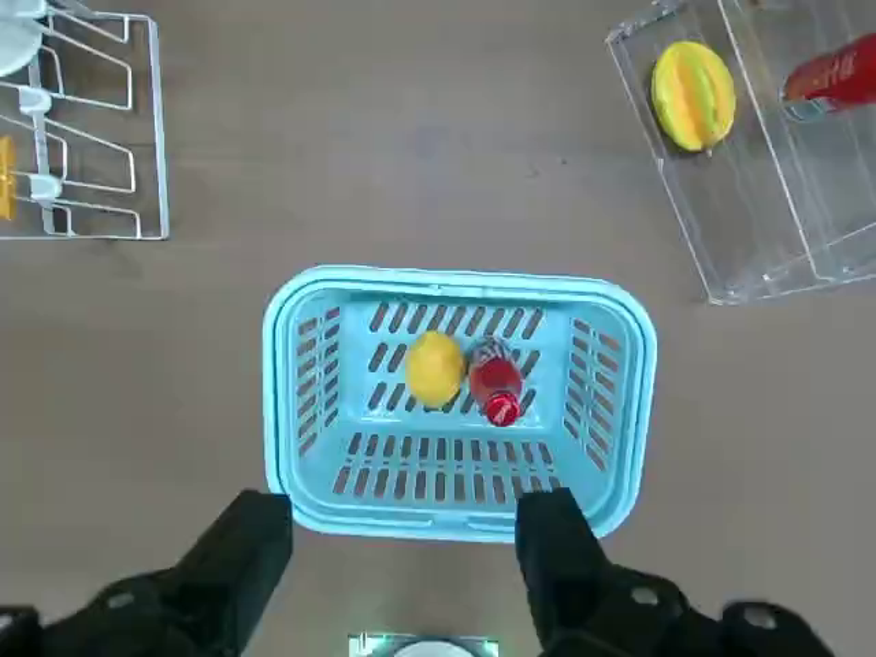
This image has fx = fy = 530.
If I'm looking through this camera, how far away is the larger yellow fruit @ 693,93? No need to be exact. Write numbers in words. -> Fifty centimetres
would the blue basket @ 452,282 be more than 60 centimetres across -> No
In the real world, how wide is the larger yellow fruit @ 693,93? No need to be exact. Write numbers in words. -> Eight centimetres
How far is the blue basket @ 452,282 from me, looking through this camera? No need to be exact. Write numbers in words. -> Forty-two centimetres
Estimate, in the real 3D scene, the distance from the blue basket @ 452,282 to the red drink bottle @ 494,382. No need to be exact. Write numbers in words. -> Ten centimetres
